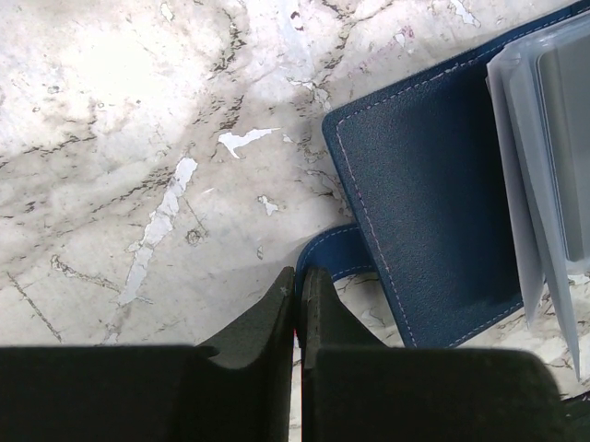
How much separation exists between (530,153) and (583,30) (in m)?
0.043

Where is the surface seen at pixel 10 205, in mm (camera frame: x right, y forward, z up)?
(-96, 142, 5)

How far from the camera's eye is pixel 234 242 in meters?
0.153

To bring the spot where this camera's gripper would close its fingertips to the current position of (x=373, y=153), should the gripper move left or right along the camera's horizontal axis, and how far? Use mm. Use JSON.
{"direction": "right", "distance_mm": 24}

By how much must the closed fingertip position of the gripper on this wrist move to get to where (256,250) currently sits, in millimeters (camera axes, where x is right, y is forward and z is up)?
(-18, 6, 9)

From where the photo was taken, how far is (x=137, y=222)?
14.7 cm

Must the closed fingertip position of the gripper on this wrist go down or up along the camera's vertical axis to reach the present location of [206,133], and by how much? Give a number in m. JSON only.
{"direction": "up", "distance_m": 0.050}

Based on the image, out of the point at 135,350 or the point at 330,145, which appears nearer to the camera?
the point at 135,350

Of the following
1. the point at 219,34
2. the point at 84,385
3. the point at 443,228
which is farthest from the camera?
the point at 443,228

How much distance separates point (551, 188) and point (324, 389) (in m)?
0.146

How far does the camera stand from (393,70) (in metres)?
0.138

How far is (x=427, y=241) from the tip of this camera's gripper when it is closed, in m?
0.049

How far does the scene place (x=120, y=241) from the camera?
0.489 ft

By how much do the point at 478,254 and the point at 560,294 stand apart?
34 millimetres

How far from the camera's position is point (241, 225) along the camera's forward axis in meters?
0.151

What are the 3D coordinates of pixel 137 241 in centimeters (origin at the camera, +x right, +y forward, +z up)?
(-5.7, 15.0, -0.8)

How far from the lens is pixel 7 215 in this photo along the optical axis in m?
0.143

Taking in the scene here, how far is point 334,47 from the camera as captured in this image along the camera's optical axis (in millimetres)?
134

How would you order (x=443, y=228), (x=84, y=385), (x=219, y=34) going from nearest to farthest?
1. (x=84, y=385)
2. (x=219, y=34)
3. (x=443, y=228)

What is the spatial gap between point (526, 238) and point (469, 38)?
0.250 ft

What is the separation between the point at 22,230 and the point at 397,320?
14.1 cm

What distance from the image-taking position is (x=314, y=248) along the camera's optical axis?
5.99 inches

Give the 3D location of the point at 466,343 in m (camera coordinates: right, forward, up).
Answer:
(0.080, 0.179, -0.057)

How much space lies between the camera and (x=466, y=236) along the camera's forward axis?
0.503 ft

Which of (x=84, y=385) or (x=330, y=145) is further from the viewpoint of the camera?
(x=330, y=145)

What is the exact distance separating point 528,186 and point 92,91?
0.493ft

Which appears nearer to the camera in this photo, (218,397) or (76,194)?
(218,397)
